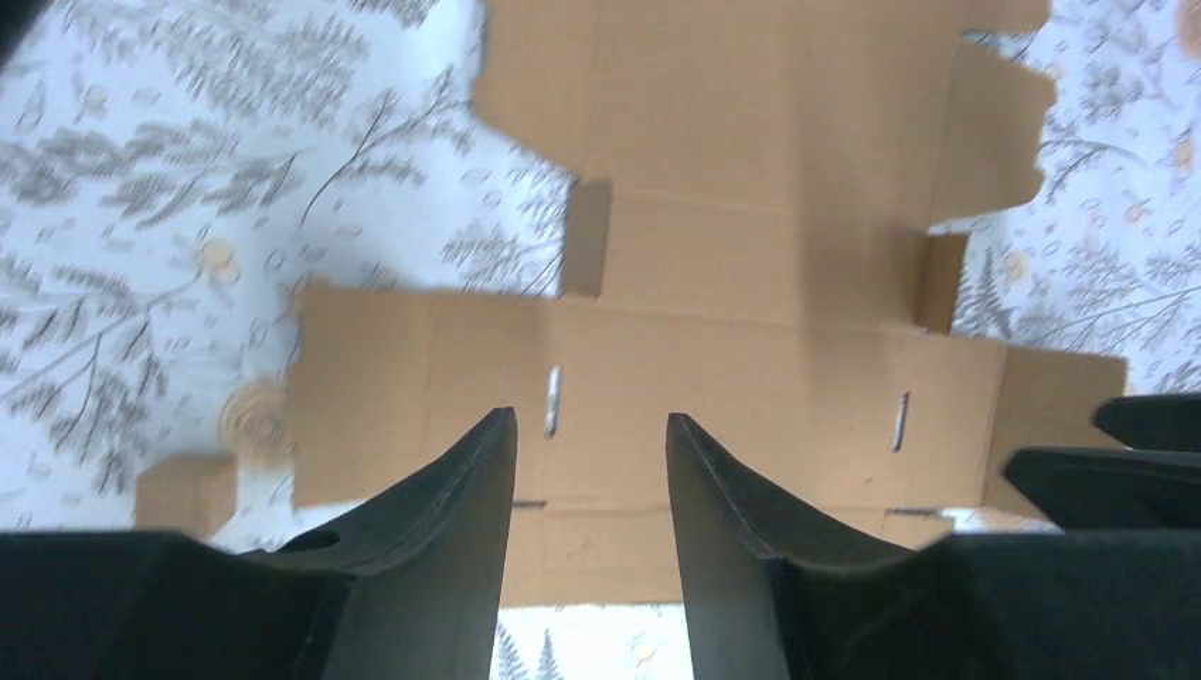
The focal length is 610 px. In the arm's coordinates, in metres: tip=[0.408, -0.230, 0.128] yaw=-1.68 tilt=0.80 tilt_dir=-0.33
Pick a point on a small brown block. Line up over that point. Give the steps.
Small brown block: at (186, 502)
Going straight down, the gripper lands at: (538, 363)
Error right in the picture ≈ -0.133 m
Error up in the picture ≈ -0.045 m
Picture right, in the arm's axes = (cos(yaw), sin(yaw)) = (cos(-1.68), sin(-1.68)) = (-0.109, -0.994)
Picture up, in the arm's axes = (-sin(yaw), cos(yaw)) = (0.994, -0.109)
Move = error right × picture right + error up × picture up = -0.133 × (-0.109, -0.994) + (-0.045) × (0.994, -0.109) = (-0.030, 0.137) m
Target = tip + move = (0.408, -0.230) + (-0.030, 0.137) = (0.378, -0.093) m
Length of the move = √((-0.030)² + 0.137²) = 0.140 m
Lined up before moving (within 0.02 m)? 0.140 ≥ 0.02, so no
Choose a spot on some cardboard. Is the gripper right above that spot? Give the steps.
Cardboard: at (778, 131)
Going straight down, the gripper lands at: (538, 363)
Error right in the picture ≈ 0.109 m
Error up in the picture ≈ 0.104 m
Picture right, in the arm's axes = (cos(yaw), sin(yaw)) = (cos(-1.68), sin(-1.68)) = (-0.109, -0.994)
Picture up, in the arm's axes = (-sin(yaw), cos(yaw)) = (0.994, -0.109)
Move = error right × picture right + error up × picture up = 0.109 × (-0.109, -0.994) + 0.104 × (0.994, -0.109) = (0.091, -0.120) m
Target = tip + move = (0.408, -0.230) + (0.091, -0.120) = (0.499, -0.350) m
Length of the move = √(0.091² + (-0.120)²) = 0.151 m
Lined up (within 0.02 m)? 0.151 ≥ 0.02, so no
